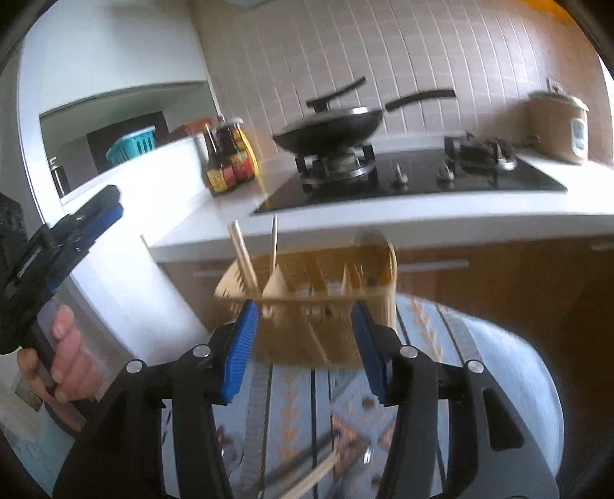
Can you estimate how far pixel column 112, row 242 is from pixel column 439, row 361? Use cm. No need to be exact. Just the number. 73
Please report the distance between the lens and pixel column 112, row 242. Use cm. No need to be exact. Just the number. 46
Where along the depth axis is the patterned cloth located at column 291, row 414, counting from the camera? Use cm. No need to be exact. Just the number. 24
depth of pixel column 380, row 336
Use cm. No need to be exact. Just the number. 9
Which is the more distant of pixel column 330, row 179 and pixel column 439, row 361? pixel column 330, row 179
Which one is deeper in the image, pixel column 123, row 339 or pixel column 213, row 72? pixel column 213, row 72
